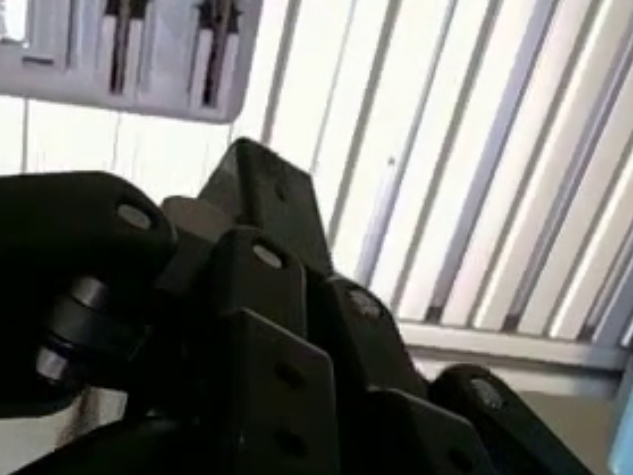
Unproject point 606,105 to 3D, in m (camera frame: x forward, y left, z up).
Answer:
(0.394, -0.121, 0.056)

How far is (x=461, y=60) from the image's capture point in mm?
375

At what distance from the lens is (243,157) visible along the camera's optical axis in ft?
0.509

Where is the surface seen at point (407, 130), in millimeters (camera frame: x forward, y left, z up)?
(391, -38, 46)

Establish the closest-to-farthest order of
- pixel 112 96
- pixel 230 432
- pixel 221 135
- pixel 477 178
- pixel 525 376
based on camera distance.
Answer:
1. pixel 230 432
2. pixel 112 96
3. pixel 221 135
4. pixel 477 178
5. pixel 525 376

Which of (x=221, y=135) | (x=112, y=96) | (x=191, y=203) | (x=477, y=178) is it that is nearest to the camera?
(x=191, y=203)

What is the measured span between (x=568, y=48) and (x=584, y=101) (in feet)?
0.084

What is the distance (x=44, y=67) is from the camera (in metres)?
0.343

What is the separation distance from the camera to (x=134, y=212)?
0.114 metres

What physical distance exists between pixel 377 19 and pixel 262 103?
0.058 metres

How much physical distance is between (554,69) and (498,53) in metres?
0.026

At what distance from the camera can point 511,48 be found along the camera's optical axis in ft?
1.231

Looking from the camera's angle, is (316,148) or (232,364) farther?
(316,148)

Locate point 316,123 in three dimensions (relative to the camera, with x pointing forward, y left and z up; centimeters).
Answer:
(38.4, 0.1, 4.8)

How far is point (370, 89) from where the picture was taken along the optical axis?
378mm

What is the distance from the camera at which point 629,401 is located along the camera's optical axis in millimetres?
444

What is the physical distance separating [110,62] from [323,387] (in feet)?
0.854

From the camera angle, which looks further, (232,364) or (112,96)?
(112,96)

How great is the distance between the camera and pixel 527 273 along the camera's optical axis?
1.454 ft

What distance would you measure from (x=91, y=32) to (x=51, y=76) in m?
0.025

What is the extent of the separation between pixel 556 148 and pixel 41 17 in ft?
0.737

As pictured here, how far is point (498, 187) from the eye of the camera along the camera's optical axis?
411 mm

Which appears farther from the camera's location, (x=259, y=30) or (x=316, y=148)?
(x=316, y=148)
